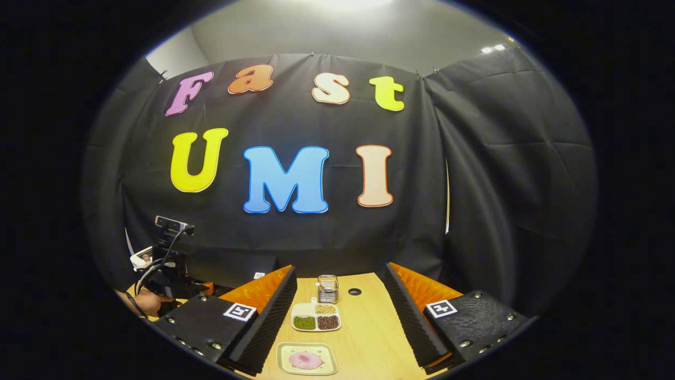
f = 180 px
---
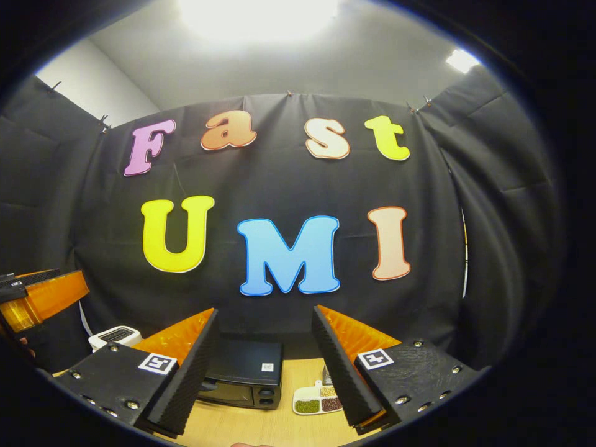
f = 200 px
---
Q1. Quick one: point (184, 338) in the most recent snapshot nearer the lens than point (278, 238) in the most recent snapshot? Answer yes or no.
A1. yes

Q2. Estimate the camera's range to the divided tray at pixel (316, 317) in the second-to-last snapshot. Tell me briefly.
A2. The divided tray at pixel (316, 317) in the second-to-last snapshot sits about 41.4 cm away.

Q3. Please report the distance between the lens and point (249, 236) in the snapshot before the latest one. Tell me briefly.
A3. The depth is 63.0 cm.

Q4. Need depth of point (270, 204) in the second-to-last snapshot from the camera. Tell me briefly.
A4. Roughly 64.5 cm.

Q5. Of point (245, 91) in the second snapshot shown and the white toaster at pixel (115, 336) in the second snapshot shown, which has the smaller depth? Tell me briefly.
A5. Going with the white toaster at pixel (115, 336) in the second snapshot shown.

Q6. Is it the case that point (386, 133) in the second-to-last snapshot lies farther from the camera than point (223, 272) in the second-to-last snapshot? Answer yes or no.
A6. yes

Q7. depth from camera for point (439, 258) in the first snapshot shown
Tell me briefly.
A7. Estimated at 69.0 cm.

